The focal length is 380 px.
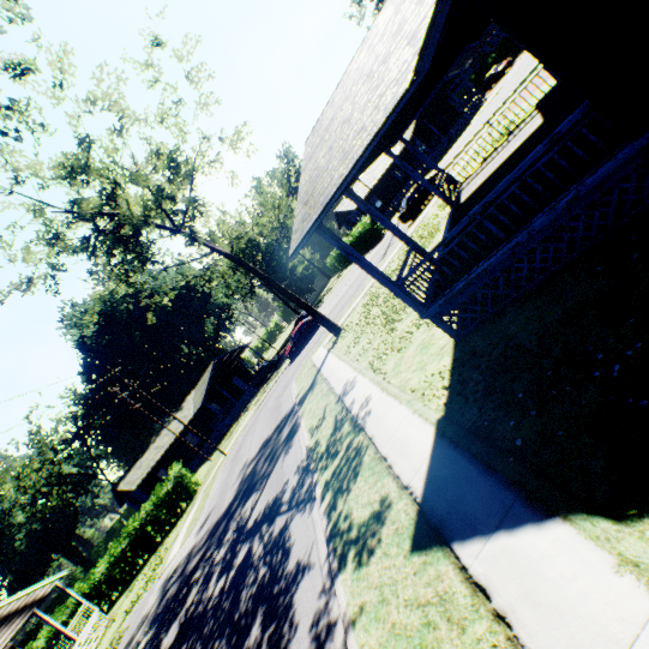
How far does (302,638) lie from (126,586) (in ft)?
108

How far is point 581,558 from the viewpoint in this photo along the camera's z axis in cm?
387

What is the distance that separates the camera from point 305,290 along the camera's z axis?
234ft

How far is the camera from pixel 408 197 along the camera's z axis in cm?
2921

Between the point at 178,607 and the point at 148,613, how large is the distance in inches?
206

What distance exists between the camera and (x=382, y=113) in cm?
679

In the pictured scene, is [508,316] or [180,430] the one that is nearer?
[508,316]

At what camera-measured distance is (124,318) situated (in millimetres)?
61130

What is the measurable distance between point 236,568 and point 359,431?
6.06m

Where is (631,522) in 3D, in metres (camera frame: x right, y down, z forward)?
(2.90, 1.87, 3.80)

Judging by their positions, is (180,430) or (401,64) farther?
(180,430)

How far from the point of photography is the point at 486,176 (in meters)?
13.8

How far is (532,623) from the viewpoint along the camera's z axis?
388cm

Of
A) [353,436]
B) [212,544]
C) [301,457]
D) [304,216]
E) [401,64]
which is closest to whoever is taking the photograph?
[401,64]

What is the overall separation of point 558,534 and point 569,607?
2.23 feet

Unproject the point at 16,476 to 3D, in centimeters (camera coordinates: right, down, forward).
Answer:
(-3828, 1884, 4764)

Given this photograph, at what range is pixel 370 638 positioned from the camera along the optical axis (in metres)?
5.50

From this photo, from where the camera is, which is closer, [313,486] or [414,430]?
[414,430]

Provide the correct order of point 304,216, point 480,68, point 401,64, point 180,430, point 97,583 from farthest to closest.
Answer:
point 480,68
point 180,430
point 97,583
point 304,216
point 401,64

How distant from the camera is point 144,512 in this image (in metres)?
31.6

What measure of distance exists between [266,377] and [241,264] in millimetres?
25016

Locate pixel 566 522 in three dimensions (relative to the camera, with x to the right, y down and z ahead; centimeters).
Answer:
(255, 208, 421)

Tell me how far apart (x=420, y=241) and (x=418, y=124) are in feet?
109
